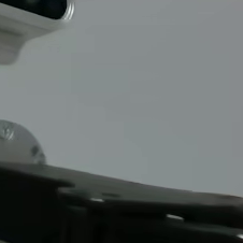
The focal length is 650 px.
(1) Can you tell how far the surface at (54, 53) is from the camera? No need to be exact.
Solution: Close to 711 mm.
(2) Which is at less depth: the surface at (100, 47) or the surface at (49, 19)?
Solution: The surface at (49, 19) is closer to the camera.
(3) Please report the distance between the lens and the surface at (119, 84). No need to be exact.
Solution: I'd say 735 mm.
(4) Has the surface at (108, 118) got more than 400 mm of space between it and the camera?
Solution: Yep.
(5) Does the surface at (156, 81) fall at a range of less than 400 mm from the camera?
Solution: Nope.
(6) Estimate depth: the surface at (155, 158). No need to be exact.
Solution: 778 mm from the camera.
